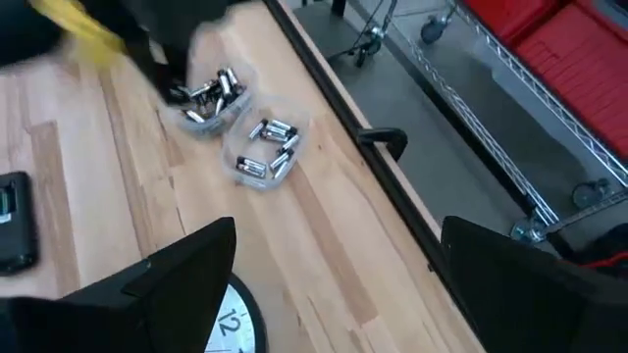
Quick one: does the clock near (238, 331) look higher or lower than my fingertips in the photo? The clock near (238, 331) is lower in the photo.
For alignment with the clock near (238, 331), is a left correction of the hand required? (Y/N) Y
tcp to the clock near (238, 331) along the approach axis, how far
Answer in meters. It's 0.151 meters.
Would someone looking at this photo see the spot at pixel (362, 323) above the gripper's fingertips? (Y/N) N.
